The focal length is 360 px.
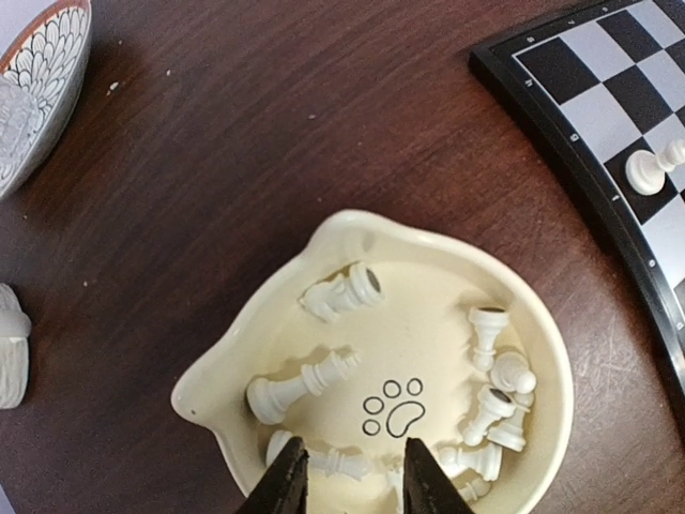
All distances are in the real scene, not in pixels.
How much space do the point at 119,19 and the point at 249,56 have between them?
0.170 meters

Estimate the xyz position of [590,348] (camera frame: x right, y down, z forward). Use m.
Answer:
(0.105, 0.036, 0.133)

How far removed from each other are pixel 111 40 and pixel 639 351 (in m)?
0.410

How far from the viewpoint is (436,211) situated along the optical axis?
0.498ft

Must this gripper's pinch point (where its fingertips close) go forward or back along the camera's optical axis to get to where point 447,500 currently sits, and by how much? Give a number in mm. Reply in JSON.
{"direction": "back", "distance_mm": 32}

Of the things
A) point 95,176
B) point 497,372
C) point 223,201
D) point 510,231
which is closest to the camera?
point 497,372

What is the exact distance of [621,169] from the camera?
12.2 centimetres

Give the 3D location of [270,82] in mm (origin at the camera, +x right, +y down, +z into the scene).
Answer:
(-44, -100, 174)

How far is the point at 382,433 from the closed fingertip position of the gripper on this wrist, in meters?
0.046

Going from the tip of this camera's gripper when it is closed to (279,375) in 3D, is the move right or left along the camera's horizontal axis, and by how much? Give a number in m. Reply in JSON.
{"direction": "left", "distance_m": 0.031}

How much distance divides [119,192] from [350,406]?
0.592 feet

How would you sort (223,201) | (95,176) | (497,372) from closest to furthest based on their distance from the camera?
(497,372) → (223,201) → (95,176)

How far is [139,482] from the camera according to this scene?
0.165 meters

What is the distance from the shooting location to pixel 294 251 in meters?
0.161

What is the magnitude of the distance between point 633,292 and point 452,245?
0.101m

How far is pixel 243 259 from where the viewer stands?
16.5cm

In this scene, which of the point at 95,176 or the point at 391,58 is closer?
the point at 391,58

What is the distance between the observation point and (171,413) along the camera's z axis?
0.164m

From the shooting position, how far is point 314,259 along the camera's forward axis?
0.119 m

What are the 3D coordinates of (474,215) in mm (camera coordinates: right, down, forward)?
(53, -22, 149)

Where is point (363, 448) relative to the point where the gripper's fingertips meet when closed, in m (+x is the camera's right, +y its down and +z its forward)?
(0.003, 0.021, 0.042)

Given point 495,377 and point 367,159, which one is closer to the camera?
point 495,377

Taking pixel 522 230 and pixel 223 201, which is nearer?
pixel 522 230

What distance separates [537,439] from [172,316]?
17.4 centimetres

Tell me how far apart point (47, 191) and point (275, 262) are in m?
0.209

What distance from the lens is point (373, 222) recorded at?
10.2cm

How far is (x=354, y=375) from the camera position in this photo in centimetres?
14.0
